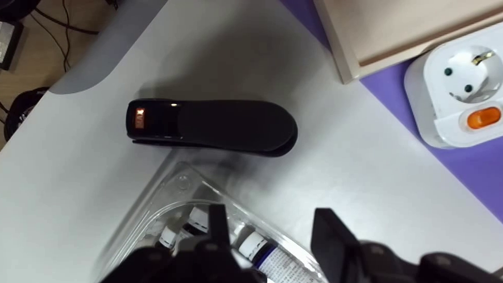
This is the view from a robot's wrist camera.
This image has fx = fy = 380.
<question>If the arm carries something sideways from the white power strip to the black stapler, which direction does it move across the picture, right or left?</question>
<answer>Left</answer>
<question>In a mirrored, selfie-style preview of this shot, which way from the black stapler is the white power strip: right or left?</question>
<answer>Left</answer>
